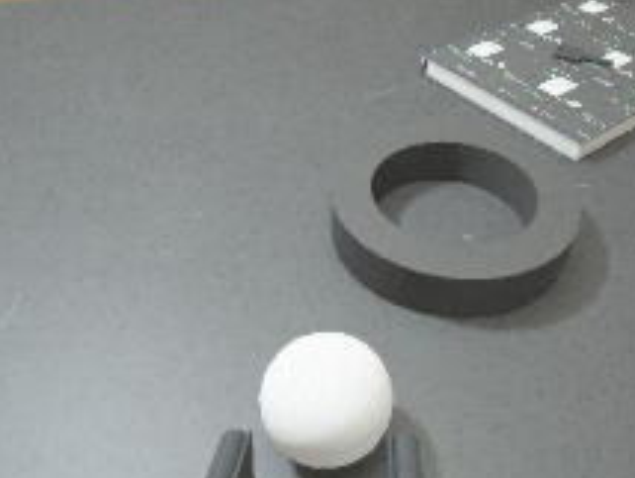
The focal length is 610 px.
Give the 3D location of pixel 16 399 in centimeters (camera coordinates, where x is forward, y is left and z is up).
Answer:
(22.6, 10.7, -5.8)

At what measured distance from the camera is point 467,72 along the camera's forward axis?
371 millimetres

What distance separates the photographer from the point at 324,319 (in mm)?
249

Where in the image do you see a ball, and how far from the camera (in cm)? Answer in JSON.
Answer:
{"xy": [327, 399], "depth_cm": 17.6}

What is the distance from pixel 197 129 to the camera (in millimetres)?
354

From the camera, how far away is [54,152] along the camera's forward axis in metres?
0.34

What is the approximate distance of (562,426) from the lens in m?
0.21

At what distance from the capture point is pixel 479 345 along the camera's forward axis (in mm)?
236

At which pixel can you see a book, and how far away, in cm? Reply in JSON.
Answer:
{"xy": [583, 90], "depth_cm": 35.5}

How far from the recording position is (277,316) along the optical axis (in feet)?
0.82

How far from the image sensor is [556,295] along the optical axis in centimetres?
25.5
